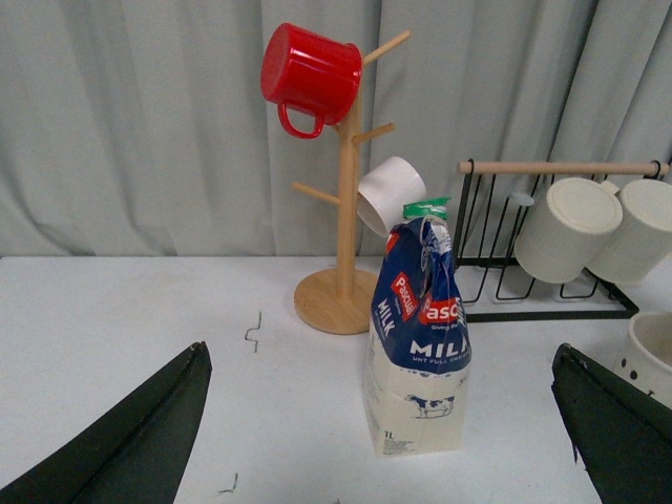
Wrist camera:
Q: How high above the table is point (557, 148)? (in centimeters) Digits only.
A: 17
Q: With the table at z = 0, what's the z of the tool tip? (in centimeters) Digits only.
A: 26
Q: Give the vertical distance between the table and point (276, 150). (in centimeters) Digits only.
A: 17
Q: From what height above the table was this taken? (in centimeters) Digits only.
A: 33
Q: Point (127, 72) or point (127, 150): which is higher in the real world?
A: point (127, 72)
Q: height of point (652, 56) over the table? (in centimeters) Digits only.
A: 29
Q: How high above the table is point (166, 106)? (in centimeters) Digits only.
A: 23
